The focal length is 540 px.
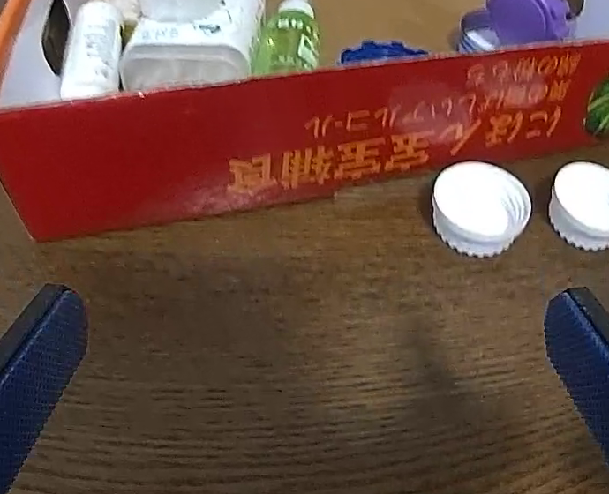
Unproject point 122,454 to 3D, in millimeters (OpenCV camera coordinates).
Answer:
(-57, 69, 160)

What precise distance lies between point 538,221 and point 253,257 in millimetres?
123

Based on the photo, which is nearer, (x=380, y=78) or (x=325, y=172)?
(x=380, y=78)

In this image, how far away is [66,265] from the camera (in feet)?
0.668

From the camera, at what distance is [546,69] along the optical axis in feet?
0.654

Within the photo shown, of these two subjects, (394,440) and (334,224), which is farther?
(334,224)

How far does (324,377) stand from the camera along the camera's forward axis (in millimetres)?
181

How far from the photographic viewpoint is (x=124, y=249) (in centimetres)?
21.1

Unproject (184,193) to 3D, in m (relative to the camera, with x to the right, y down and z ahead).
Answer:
(-0.046, -0.020, 0.204)

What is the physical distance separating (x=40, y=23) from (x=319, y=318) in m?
0.187

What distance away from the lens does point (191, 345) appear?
0.186m

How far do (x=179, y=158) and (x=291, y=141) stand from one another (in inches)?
1.62

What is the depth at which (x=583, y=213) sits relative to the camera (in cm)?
20.6

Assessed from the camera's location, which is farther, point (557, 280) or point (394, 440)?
point (557, 280)

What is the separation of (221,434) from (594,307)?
0.387 feet

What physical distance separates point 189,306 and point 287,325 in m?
0.036

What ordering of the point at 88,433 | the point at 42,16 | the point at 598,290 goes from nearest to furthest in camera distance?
1. the point at 88,433
2. the point at 598,290
3. the point at 42,16

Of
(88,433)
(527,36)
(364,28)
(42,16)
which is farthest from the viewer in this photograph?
(364,28)

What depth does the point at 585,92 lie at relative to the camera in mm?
218

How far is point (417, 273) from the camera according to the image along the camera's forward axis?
0.681 feet

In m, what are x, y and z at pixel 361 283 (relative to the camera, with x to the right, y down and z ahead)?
(0.021, 0.014, 0.205)

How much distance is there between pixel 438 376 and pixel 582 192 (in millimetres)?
105

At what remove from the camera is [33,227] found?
0.659ft
